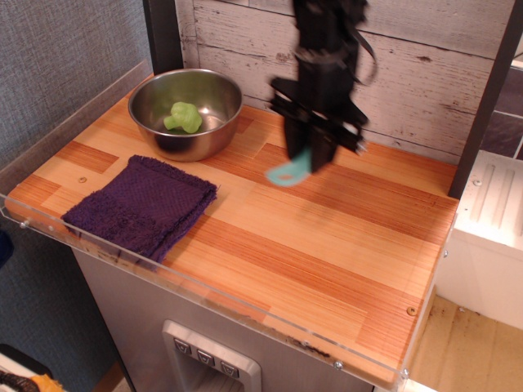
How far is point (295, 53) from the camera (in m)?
0.375
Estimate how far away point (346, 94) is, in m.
0.415
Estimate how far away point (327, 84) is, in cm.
38.7
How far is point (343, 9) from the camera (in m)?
0.341
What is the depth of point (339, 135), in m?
0.406
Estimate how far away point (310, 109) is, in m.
0.404
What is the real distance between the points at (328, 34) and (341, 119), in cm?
6.7
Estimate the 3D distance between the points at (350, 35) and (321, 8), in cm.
3.2
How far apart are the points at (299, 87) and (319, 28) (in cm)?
5.7
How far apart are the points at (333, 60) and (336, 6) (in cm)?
3.8
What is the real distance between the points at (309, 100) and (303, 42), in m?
0.048
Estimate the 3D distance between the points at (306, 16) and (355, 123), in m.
0.088
